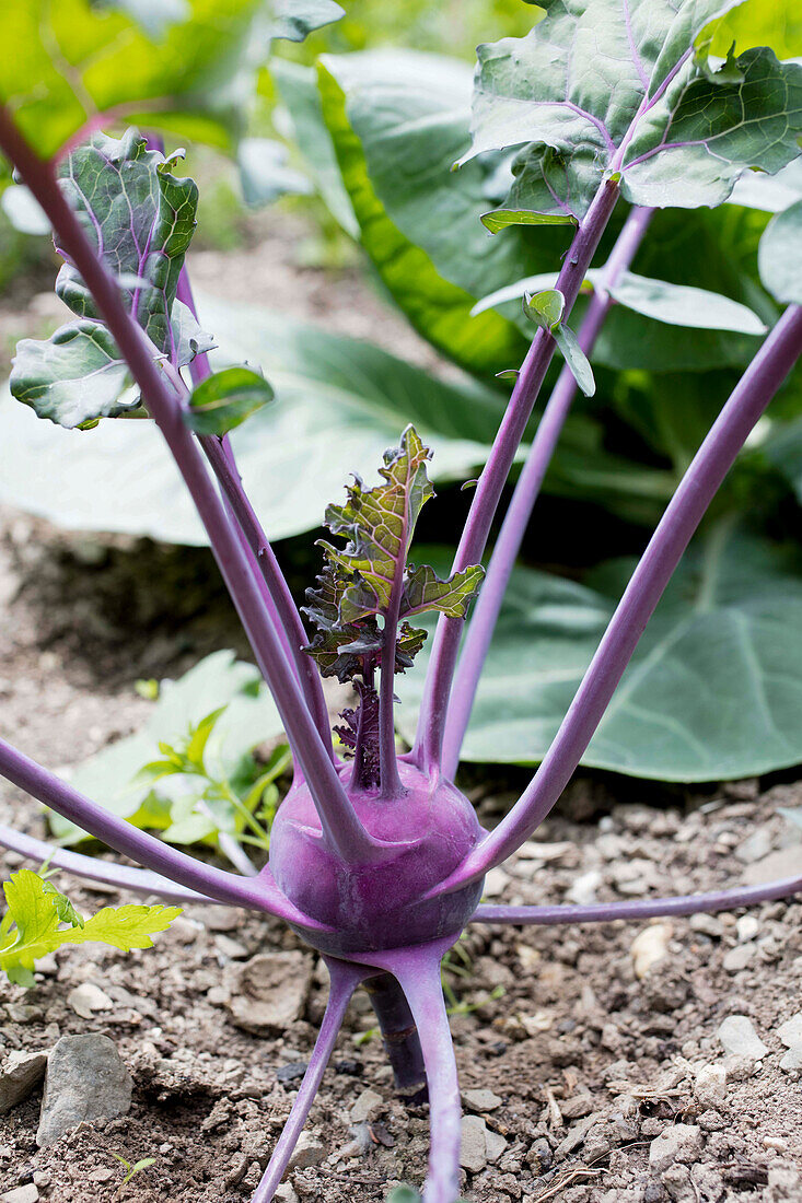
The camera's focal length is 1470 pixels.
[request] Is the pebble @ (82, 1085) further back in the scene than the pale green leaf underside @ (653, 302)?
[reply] no
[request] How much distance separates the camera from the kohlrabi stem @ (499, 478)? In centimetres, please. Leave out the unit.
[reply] 43.1
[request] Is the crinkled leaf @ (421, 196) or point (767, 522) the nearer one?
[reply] crinkled leaf @ (421, 196)
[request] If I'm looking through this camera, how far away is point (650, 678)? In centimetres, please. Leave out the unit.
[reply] 64.5
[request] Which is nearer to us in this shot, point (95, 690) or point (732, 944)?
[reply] point (732, 944)
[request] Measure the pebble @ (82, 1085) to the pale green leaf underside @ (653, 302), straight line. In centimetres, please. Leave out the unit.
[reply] 31.4
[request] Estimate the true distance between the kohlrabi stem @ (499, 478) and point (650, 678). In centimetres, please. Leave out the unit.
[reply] 24.0
